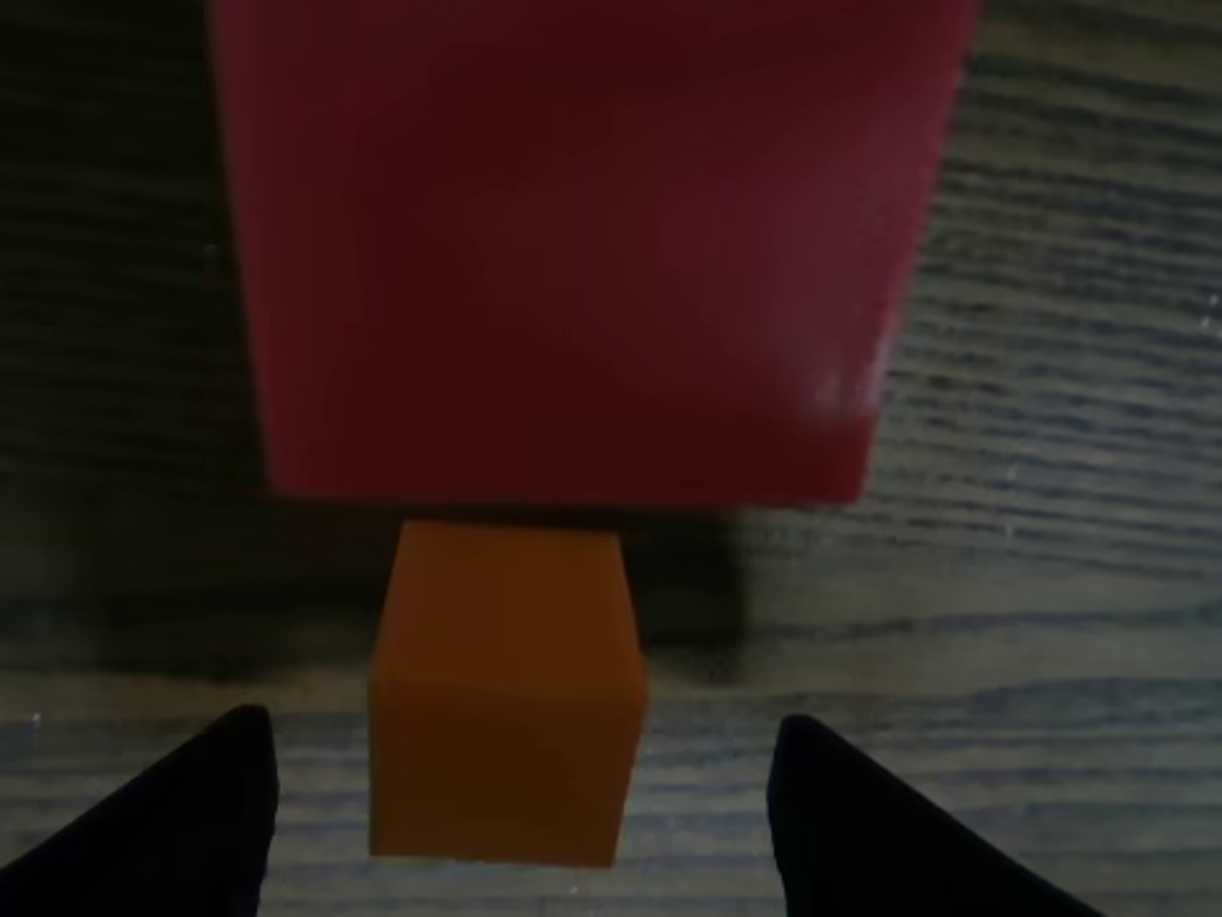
From where this photo was taken, how far away is the glossy orange plastic cube?
Answer: ~7.3 cm
What is the length of the glossy orange plastic cube at its widest or tallest, whichever is longer?
Answer: ~3.4 cm
teleop here, will the glossy orange plastic cube fit between the pads at 1 cm open? (Y/N)
Answer: N
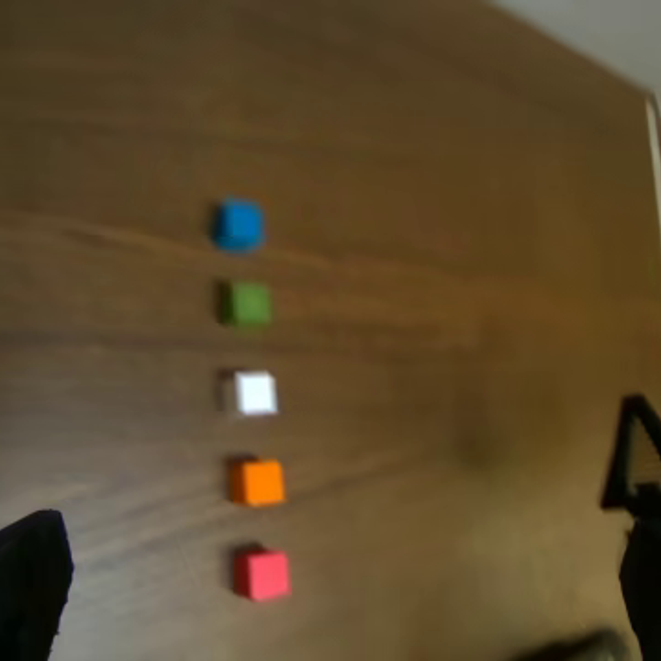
From where this photo was taken, how far away is the red cube located at <263, 566>?
Answer: ~38.3 cm
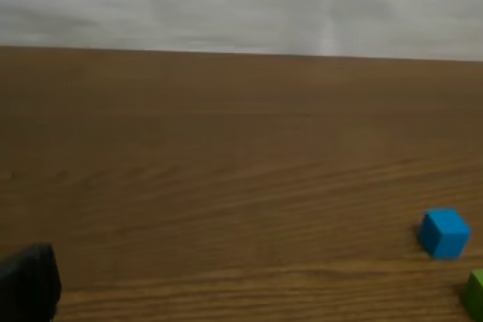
From where this photo was taken, how far away is the blue cube located at <443, 234>?
Answer: ~34.1 cm
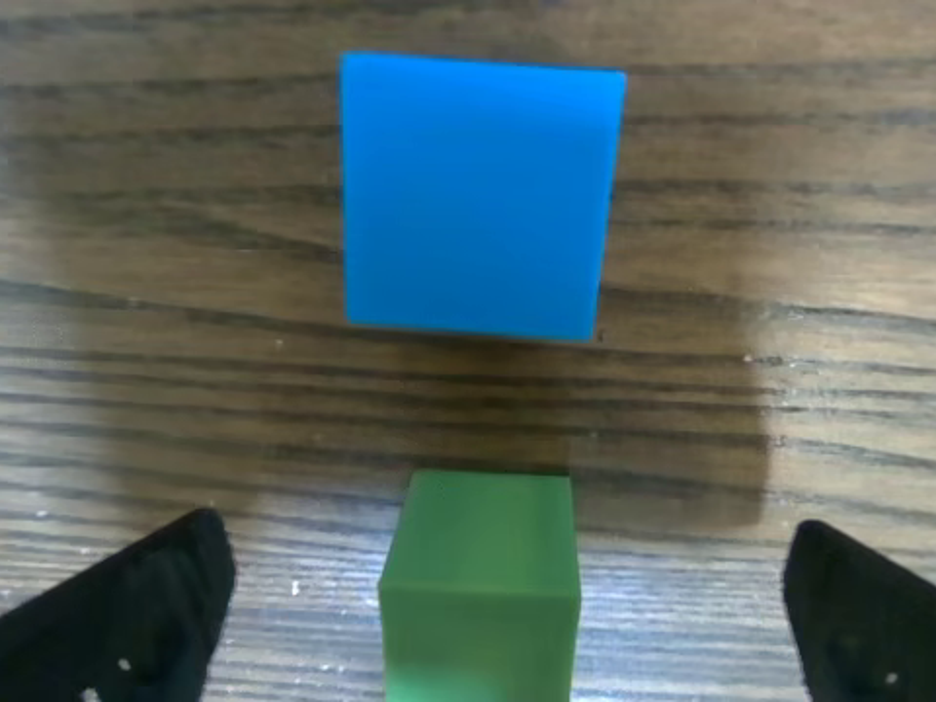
From where this photo was taken, how far away is the green cube located at <478, 585>?
Answer: ~8.1 cm
